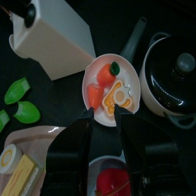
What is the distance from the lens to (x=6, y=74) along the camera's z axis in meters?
0.317

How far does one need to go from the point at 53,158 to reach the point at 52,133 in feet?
0.704

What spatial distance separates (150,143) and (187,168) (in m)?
0.246

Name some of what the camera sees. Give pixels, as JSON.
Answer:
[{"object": "black pot", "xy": [172, 73]}]

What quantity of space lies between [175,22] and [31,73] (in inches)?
16.04

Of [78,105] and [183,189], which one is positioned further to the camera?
[78,105]

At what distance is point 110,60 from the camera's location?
0.923 feet

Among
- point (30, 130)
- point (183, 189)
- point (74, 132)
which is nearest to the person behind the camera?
point (183, 189)

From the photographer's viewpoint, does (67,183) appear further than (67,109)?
No

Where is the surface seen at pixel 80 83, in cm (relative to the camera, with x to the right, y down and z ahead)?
(-4.3, -2.9, 30.2)

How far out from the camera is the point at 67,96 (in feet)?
0.971

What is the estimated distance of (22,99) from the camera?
29.7 centimetres

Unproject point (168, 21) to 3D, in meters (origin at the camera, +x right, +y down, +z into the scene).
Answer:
(0.198, -0.162, 0.331)

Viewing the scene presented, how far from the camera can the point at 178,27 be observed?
32.4 cm

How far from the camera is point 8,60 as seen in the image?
0.328 metres

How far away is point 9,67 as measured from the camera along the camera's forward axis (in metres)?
0.321

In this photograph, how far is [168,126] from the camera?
26.6cm

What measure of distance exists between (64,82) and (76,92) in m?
0.038
